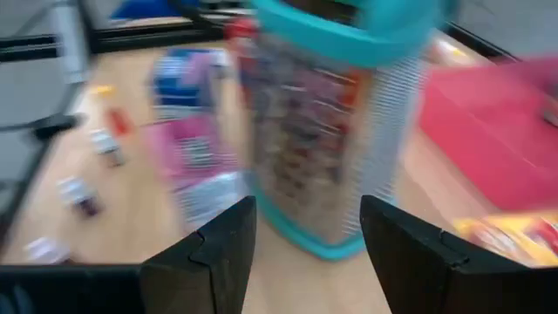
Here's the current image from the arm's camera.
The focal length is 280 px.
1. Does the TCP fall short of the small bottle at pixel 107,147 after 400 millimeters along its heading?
no
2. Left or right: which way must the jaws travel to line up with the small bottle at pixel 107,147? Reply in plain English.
left
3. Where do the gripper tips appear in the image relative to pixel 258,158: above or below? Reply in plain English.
The gripper tips appear below pixel 258,158 in the image.
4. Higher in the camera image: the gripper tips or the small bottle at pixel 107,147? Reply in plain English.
In the camera image, the small bottle at pixel 107,147 appears higher than the gripper tips.
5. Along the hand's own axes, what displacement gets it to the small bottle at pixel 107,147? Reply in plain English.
Go 208 millimeters left, 46 millimeters down and 208 millimeters forward.
